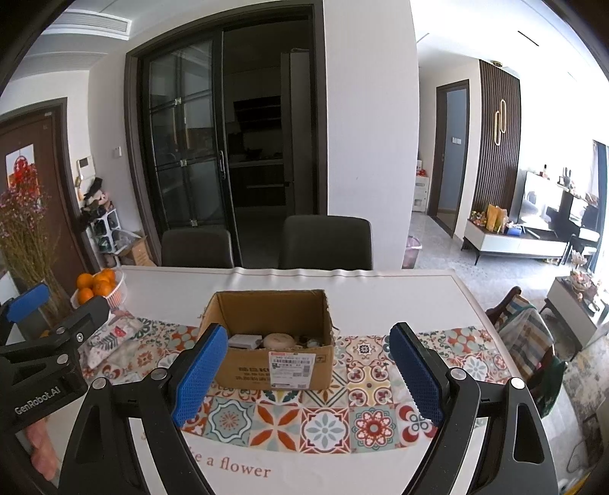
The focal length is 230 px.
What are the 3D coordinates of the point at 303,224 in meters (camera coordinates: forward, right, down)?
(0.951, -0.019, -0.155)

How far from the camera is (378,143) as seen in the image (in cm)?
131.1

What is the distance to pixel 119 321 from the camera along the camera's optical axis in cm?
50.0

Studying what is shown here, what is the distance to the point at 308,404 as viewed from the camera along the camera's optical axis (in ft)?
1.319

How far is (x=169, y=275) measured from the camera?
0.804 metres

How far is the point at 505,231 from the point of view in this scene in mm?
1935

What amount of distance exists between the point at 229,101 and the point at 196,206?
2225 mm

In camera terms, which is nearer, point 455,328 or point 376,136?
point 455,328

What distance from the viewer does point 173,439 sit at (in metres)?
0.046

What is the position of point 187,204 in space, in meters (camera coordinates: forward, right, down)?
(1.720, -0.996, -0.479)

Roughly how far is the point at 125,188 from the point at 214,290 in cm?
166.7

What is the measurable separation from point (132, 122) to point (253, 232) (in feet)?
6.395

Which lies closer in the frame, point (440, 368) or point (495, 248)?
point (440, 368)

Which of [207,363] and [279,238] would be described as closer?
[207,363]

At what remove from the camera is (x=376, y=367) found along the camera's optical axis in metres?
0.471

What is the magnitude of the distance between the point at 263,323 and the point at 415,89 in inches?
62.63

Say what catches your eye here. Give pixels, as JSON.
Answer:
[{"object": "folded cloth", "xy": [110, 339]}]

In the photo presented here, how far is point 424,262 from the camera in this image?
2.238 metres
